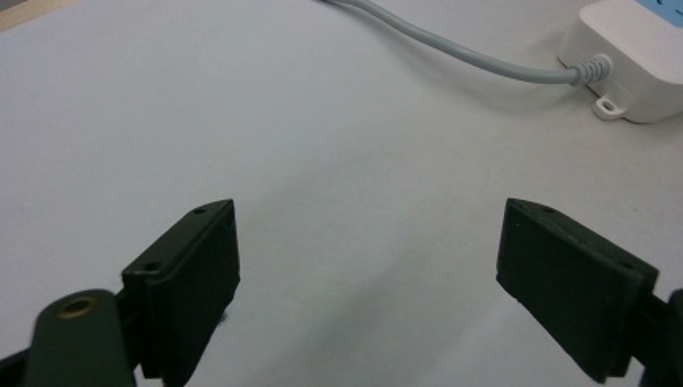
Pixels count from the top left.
- Could you estimate how far the strip located at (637,55) is from the camera? Answer in a sentence.
- The camera is 17.5 cm from the strip located at (637,55).
- Checking: how far is the spot at pixel (124,299) from my camera right now? Tell me briefly.
- Roughly 6.6 cm from the viewpoint.
- What's the depth of the spot at pixel (231,58) in this frame? Answer in a sentence.
- I'd estimate 25.1 cm.
